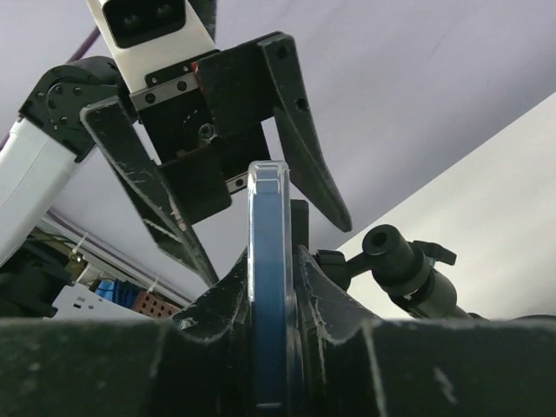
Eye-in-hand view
**What distance separates the spot at pixel (228,204) from the camera? (Unit: meters) Number only.**
0.269

**Which would the camera see as farther away: the spot at pixel (350,200) or the spot at pixel (193,198)?**
spot at pixel (350,200)

**Compute the depth of the spot at pixel (490,236) in camera coordinates. (Unit: meters) Number only.**
0.444

**Is the spot at pixel (168,288) farther from the camera than the spot at pixel (486,309), or is it the other way around?**
spot at pixel (168,288)

**From where this photo was taken, how far away is the spot at pixel (190,380)? (Unit: meters) Number only.**
0.035

**What is the direct line distance between the spot at pixel (190,380) and the spot at pixel (228,204)? (Unit: meters) Number only.**
0.236

